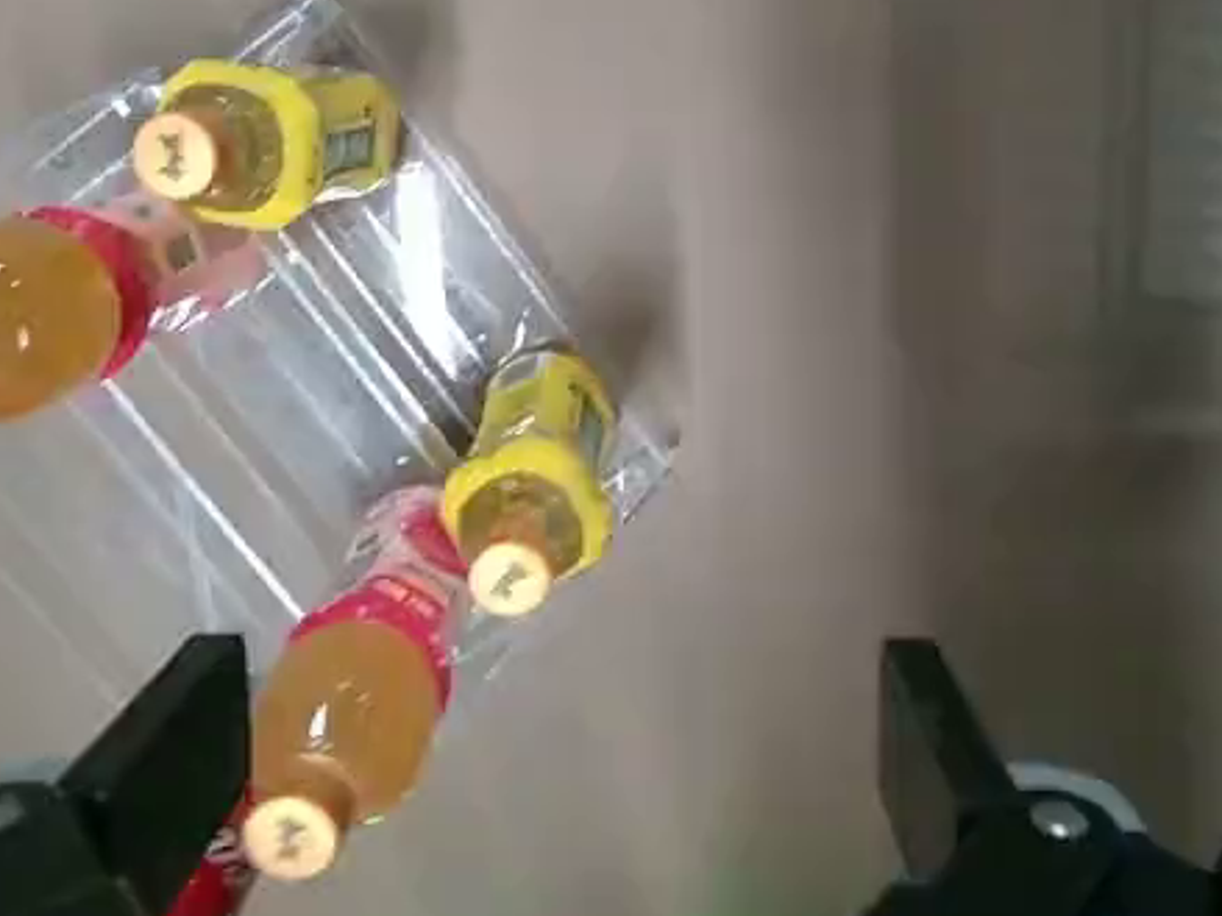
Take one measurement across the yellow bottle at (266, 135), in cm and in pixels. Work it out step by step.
Actual size ≈ 5.9 cm
Opposite edges: (259, 225), (272, 67)
Apparent size = √((272 − 259)² + (225 − 67)²) = 159 px
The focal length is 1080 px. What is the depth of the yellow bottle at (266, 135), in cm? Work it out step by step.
Depth = focal length × actual size ÷ apparent size = 1080 × 5.9 ÷ 159 = 40.1 cm
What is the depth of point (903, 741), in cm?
12.7
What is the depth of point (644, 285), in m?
0.585
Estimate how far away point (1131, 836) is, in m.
0.096
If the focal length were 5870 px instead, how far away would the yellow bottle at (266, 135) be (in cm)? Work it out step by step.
Depth = focal length × actual size ÷ apparent size = 5870 × 5.9 ÷ 159 = 217.8 cm
